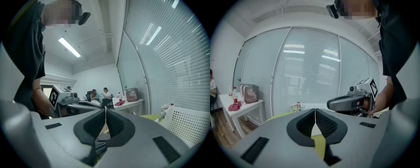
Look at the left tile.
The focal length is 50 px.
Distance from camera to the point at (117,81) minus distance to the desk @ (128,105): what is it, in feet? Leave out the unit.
6.3
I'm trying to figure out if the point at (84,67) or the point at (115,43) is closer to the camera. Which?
point at (115,43)
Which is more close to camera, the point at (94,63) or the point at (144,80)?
point at (144,80)
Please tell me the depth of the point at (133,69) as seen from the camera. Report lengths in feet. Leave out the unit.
3.3
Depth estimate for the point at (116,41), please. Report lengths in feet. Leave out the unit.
4.6
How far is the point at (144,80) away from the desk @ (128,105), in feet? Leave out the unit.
1.7
